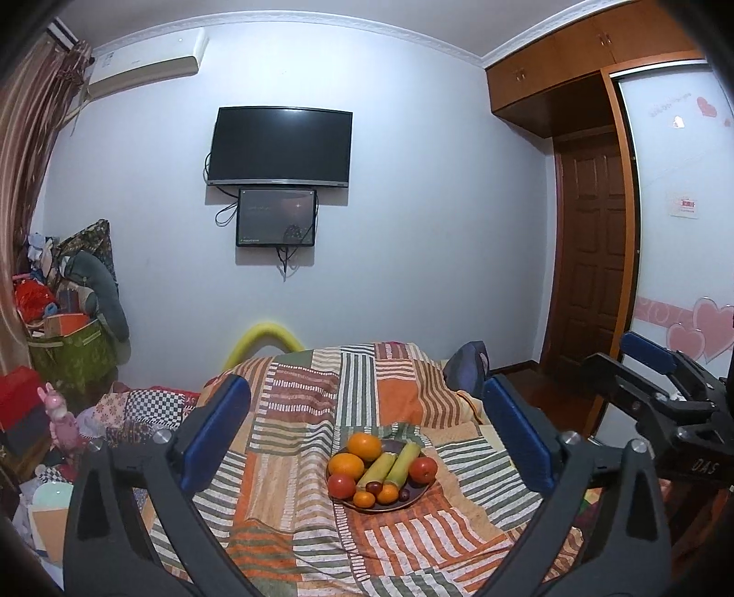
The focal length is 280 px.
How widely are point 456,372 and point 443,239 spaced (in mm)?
823

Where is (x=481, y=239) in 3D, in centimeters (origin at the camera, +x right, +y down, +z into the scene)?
(76.0, -38.1, 176.4)

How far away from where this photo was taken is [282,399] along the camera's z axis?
0.626 metres

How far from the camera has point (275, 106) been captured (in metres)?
1.175

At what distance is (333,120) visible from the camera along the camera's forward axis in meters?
1.282

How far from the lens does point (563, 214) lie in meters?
1.806

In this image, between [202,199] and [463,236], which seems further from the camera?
[463,236]

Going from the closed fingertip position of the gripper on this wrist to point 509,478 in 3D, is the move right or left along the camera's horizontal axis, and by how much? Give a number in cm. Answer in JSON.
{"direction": "right", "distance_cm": 26.9}

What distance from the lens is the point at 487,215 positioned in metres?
1.749

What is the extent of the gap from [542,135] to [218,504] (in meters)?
2.815

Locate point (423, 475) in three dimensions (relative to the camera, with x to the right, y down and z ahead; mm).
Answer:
(92, 300, 398)

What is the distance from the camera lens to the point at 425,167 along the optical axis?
1.553 metres

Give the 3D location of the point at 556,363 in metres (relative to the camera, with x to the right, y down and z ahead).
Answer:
(1.564, 0.557, 1.915)

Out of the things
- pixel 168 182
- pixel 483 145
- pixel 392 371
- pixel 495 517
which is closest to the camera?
pixel 495 517

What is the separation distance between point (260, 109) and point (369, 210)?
83.2cm

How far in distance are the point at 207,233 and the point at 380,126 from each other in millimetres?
1128

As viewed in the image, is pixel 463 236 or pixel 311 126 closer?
pixel 311 126

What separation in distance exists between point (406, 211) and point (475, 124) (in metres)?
0.881

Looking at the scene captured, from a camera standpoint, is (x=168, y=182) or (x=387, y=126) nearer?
(x=168, y=182)

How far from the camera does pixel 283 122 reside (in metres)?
1.207

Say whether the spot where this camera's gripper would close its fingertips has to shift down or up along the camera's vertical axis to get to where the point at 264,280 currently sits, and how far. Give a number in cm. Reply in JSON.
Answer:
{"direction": "up", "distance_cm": 11.8}

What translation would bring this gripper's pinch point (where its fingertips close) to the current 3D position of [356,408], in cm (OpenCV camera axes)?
(-2.8, 24.3, 53.4)

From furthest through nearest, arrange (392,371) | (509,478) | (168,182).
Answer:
(168,182)
(392,371)
(509,478)

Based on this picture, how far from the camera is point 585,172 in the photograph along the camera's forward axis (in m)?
1.517

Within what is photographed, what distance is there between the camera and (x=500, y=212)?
1.779 metres

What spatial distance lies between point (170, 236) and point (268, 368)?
1.040 metres

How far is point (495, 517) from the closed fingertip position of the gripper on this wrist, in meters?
0.419
